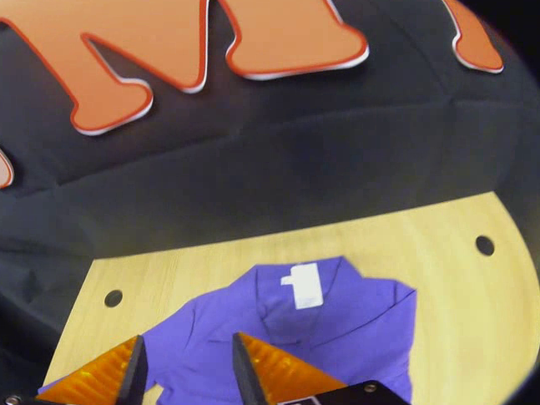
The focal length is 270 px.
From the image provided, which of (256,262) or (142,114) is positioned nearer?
(142,114)

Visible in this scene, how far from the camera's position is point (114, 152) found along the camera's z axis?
32.3cm

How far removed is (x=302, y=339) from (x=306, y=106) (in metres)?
0.390

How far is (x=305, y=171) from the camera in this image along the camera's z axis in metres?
0.414

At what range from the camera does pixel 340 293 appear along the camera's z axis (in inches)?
17.81

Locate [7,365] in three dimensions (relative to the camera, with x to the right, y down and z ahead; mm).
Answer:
(-679, 522, 328)

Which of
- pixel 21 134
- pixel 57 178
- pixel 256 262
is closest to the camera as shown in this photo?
pixel 21 134

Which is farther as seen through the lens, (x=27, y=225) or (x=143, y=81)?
(x=27, y=225)

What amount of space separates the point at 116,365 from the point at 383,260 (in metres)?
0.511

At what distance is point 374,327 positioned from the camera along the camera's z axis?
38.6 centimetres

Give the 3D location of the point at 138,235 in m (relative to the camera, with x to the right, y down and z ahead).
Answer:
(-0.279, 0.078, 0.518)

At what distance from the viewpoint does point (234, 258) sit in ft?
1.855

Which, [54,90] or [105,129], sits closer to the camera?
[54,90]

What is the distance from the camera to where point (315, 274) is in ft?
1.629

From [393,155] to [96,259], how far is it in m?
0.742

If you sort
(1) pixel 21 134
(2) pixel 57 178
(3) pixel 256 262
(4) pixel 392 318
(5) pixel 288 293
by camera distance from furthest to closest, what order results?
1. (3) pixel 256 262
2. (5) pixel 288 293
3. (4) pixel 392 318
4. (2) pixel 57 178
5. (1) pixel 21 134

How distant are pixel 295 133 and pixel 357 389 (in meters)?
0.326

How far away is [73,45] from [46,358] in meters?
0.991

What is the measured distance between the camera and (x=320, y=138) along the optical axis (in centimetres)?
36.0

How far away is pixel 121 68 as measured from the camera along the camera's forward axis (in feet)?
0.740

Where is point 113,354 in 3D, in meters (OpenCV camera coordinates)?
(-0.072, 0.087, 0.096)

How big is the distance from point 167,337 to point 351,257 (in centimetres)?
40.5

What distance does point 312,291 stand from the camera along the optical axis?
0.468 meters
